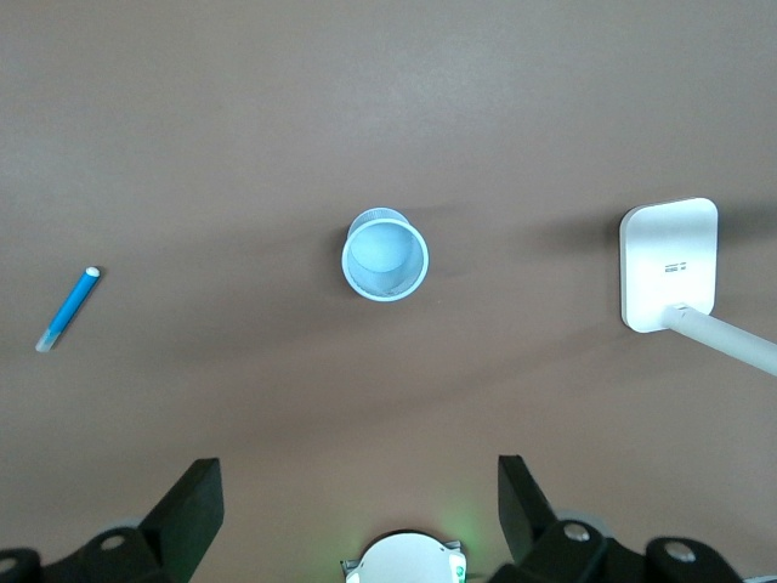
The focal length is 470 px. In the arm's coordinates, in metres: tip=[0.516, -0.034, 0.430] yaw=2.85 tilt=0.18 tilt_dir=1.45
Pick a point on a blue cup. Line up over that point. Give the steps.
Blue cup: at (384, 254)
Where the gripper would land: (367, 242)
Offset right in the image ≈ 0.020 m
Offset up in the image ≈ -0.015 m
Image right, in the arm's axes = (cos(yaw), sin(yaw)) = (cos(2.85), sin(2.85)) = (-0.958, 0.287)
Image up, in the arm's axes = (-sin(yaw), cos(yaw)) = (-0.287, -0.958)
Move = offset right × image right + offset up × image up = 0.020 × (-0.958, 0.287) + (-0.015) × (-0.287, -0.958) = (-0.015, 0.020) m
Goal = tip + move = (0.516, -0.034) + (-0.015, 0.020) = (0.501, -0.014) m
Distance to move = √((-0.015)² + 0.020²) = 0.025 m
Lined up before moving (within 0.02 m)? 0.025 ≥ 0.02, so no
